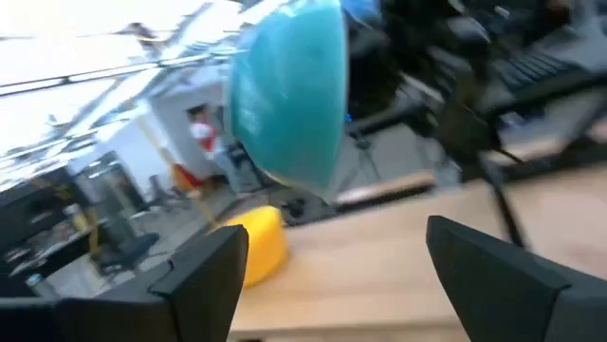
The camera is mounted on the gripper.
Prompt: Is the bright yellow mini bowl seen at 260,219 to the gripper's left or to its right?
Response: Left.

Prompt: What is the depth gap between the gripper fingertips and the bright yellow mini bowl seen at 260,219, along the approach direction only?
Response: Approximately 27.5 cm.

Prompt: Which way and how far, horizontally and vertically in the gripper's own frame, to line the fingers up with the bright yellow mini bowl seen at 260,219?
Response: 7.3 cm to the left, 14.5 cm down.

